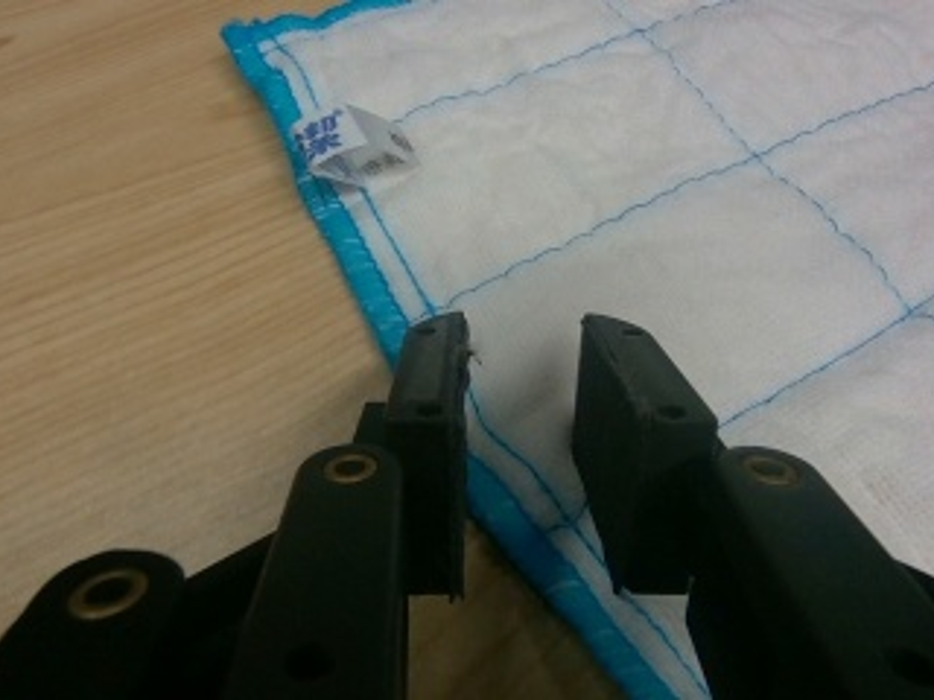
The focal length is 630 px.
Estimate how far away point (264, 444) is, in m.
0.11
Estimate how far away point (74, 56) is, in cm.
15.6
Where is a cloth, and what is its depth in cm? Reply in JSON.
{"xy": [772, 179], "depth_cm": 13.8}
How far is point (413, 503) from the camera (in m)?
0.07
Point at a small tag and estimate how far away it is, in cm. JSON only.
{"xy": [354, 147], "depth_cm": 13.5}
